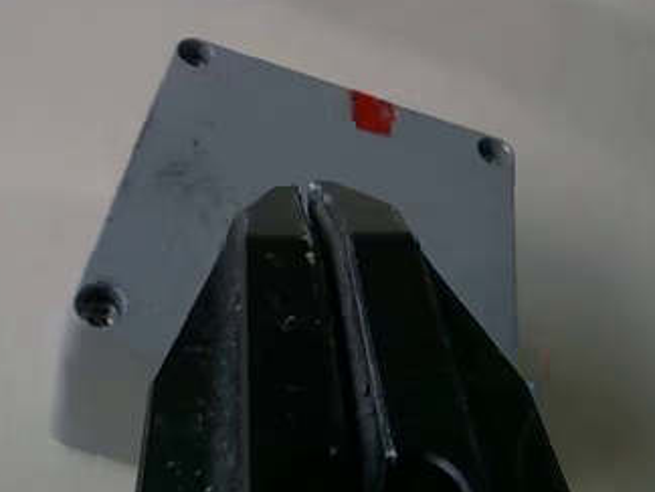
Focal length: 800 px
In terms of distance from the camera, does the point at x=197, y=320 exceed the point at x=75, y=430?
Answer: nope
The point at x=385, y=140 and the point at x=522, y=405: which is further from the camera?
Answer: the point at x=385, y=140
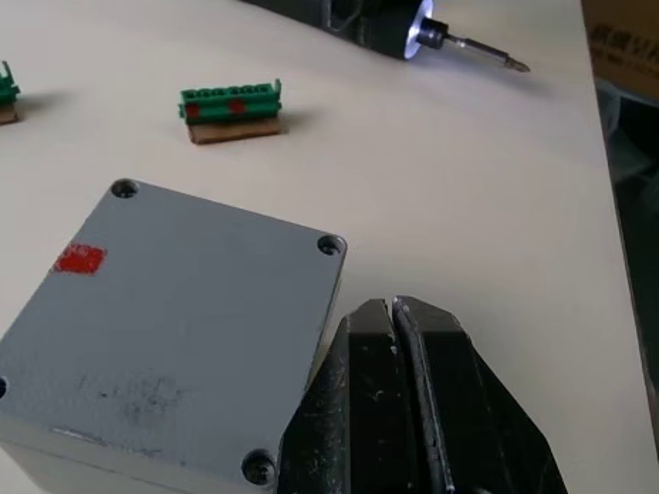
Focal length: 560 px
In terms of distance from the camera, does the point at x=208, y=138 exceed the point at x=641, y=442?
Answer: yep
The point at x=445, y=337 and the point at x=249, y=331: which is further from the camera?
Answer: the point at x=249, y=331
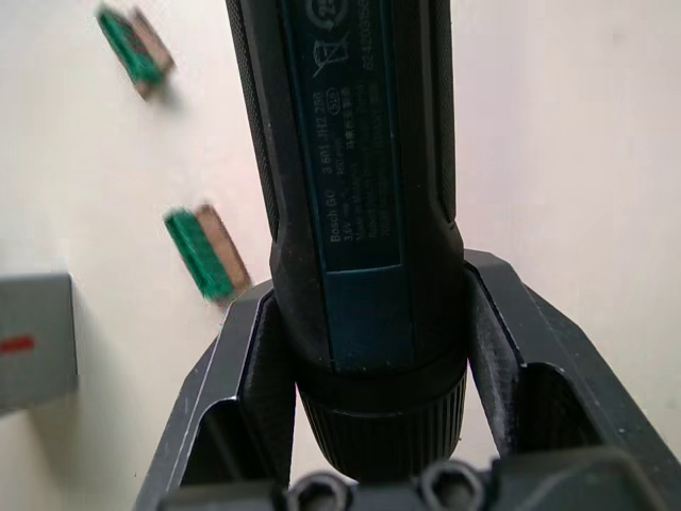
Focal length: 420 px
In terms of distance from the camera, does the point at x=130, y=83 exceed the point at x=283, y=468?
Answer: yep
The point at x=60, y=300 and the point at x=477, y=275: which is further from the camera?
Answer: the point at x=60, y=300
